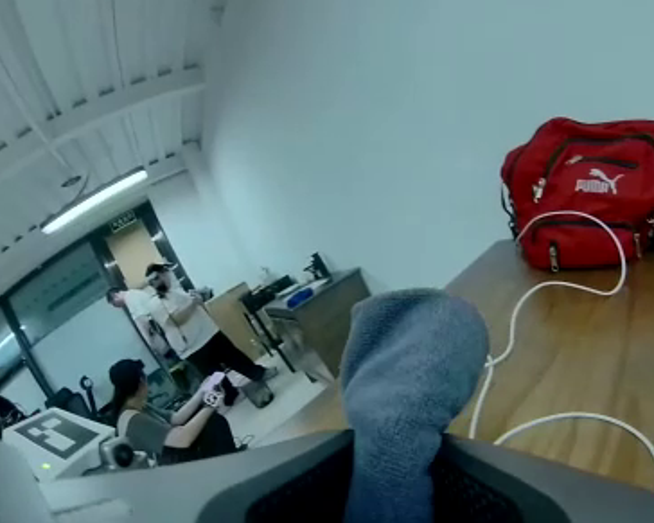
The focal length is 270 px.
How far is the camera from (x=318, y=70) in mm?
1197

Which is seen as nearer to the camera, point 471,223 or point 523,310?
point 523,310

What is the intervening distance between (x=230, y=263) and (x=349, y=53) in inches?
140.05

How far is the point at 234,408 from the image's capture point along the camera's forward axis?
2572mm

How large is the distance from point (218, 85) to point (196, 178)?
1.796 m

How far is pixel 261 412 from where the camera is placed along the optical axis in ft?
7.295

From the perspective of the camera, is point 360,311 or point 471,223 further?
point 471,223

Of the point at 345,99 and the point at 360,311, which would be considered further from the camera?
the point at 345,99

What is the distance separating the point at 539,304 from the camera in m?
0.362

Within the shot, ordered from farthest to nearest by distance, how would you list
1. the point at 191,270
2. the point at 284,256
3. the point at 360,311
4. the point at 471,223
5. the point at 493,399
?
the point at 191,270
the point at 284,256
the point at 471,223
the point at 493,399
the point at 360,311

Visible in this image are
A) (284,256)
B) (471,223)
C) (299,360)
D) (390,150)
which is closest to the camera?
(471,223)

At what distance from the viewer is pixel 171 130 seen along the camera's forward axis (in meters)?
3.236

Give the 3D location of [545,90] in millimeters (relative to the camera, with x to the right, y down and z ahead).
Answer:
(520, -466, 506)

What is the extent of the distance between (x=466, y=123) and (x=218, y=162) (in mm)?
2985

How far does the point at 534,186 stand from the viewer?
46.0 cm

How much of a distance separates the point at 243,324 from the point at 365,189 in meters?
2.954

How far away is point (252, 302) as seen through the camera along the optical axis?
2591mm

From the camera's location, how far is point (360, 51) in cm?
95.7

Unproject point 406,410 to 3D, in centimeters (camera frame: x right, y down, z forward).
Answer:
(2.4, 4.7, 7.5)

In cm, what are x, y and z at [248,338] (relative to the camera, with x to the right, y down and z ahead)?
(-108.9, 102.4, 366.0)

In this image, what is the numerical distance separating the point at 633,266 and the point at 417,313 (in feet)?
1.688

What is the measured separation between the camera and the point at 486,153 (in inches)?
28.88

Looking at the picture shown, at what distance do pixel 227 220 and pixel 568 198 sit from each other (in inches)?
156.79
